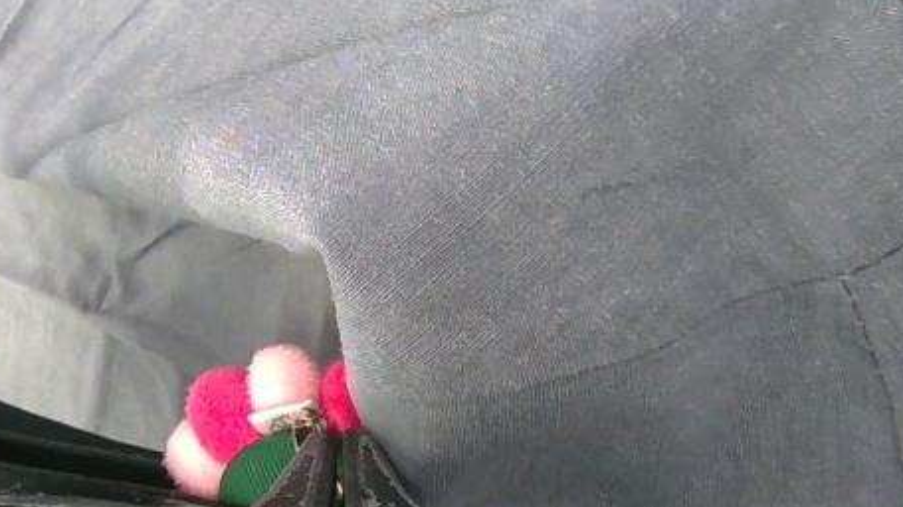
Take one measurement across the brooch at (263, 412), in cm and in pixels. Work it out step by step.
True size ≈ 4.5 cm
Edge pixels: (174, 478), (333, 362)
Size in pixels = √((333 - 174)² + (478 - 362)²) = 197 px
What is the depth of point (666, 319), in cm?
11.9
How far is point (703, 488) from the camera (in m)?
0.122
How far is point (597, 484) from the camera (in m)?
0.127
